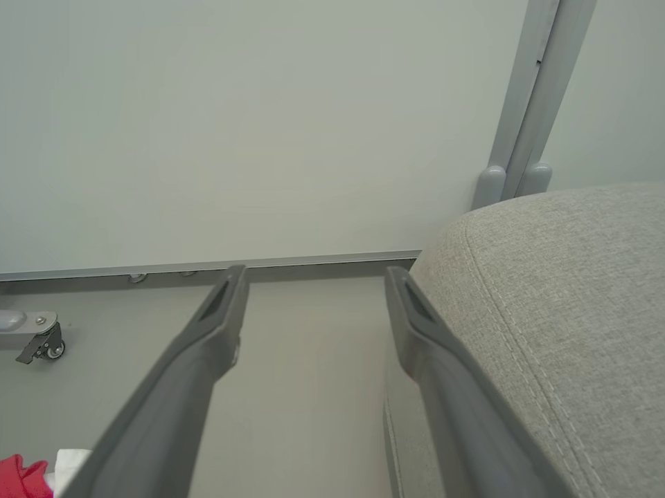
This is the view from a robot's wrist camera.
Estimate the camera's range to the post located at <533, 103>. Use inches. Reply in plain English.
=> In camera coordinates, the post located at <533, 103> has a depth of 18.7 in.
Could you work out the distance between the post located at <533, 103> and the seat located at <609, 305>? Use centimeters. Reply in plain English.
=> As the crow flies, the post located at <533, 103> to the seat located at <609, 305> is 39.5 cm.
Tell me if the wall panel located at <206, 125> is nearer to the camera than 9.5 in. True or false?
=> False.
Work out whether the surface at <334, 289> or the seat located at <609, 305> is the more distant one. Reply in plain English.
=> Of the pair the surface at <334, 289> and the seat located at <609, 305>, the one farther out is the surface at <334, 289>.
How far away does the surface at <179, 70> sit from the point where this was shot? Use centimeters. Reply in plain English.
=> Measured from the camera, the surface at <179, 70> is 41.0 cm away.
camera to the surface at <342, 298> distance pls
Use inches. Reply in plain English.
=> The z-distance from the camera to the surface at <342, 298> is 25.1 in.
